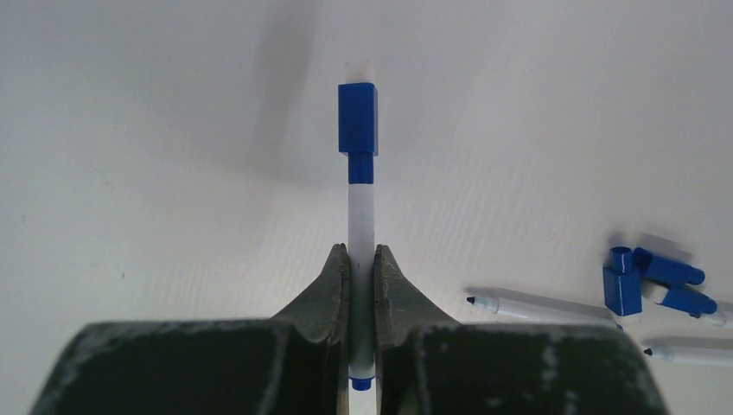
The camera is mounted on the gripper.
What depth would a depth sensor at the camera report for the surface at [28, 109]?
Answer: About 0.164 meters
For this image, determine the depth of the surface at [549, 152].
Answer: About 0.176 meters
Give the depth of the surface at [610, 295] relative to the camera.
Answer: About 0.192 meters
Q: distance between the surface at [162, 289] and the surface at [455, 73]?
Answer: About 0.178 meters
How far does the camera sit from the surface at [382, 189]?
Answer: About 0.178 meters
